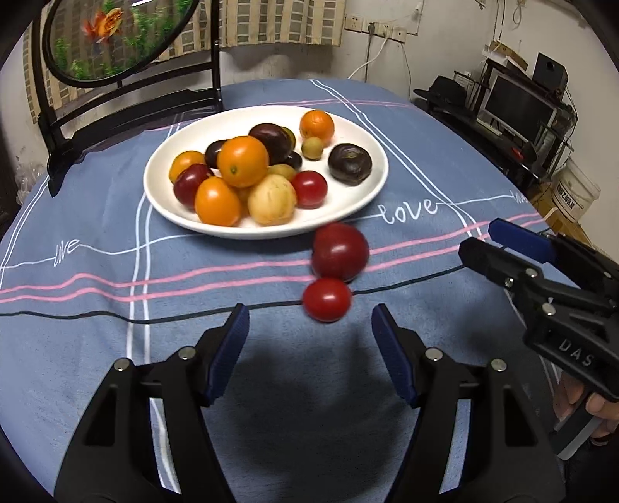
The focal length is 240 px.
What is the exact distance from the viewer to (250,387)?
0.121 metres

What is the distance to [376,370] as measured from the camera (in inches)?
5.20

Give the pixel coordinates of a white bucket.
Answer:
(577, 190)

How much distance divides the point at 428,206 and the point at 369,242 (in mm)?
84

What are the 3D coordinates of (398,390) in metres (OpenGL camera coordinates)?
(0.033, -0.053, -0.071)

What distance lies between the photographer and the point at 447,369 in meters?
0.062

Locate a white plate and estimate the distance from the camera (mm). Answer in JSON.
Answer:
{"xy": [163, 201], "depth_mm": 176}

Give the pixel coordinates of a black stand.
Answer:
[116, 39]

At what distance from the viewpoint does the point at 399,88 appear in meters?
1.010

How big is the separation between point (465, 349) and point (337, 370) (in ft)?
0.330

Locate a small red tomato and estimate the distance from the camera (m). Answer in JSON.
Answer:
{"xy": [327, 300], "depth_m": 0.139}

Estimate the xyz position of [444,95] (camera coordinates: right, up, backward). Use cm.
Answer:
(65.4, 72.4, -84.2)

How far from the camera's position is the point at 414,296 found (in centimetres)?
16.7

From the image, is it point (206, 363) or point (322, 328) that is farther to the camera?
point (322, 328)

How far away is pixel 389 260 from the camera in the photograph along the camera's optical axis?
0.186m

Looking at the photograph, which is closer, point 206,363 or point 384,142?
point 206,363

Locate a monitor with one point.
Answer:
(518, 105)

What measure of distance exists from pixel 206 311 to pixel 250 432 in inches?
3.36

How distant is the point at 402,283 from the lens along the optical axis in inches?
6.85

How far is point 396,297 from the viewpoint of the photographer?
6.52 inches

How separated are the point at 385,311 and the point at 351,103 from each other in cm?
40.5

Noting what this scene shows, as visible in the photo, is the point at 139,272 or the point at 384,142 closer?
the point at 139,272

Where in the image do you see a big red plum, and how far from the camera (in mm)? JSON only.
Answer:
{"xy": [339, 252], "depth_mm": 150}
